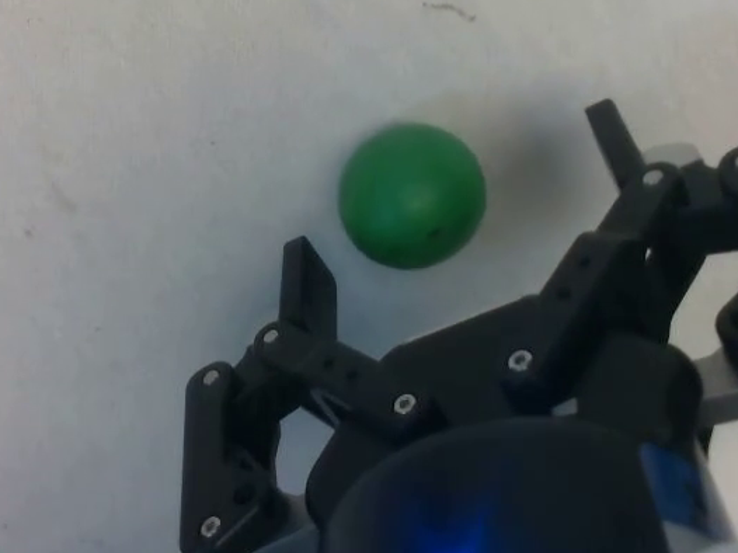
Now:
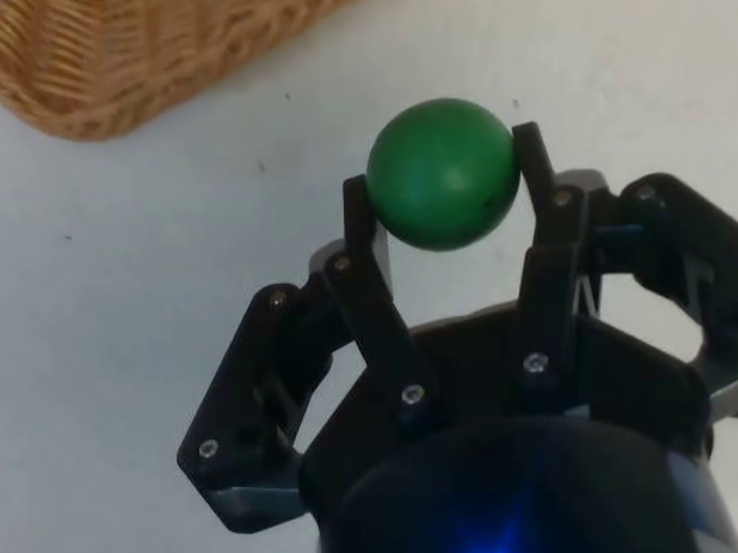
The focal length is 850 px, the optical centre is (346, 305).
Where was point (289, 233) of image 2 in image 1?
out of view
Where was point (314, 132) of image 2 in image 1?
out of view
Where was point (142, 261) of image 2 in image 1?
out of view
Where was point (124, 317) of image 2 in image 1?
out of view
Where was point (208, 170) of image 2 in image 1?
out of view
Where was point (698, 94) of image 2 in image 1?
out of view
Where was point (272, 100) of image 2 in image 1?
out of view
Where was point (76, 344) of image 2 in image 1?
out of view
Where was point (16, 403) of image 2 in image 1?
out of view
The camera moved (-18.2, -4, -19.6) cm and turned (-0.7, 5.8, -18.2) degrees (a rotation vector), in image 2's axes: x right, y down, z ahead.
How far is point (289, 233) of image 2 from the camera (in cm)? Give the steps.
In image 1: out of view, so can't triangulate
Depth by eye ≈ 44.9 cm
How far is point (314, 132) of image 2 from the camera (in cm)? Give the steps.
In image 1: out of view, so can't triangulate
Depth by eye ≈ 41.2 cm
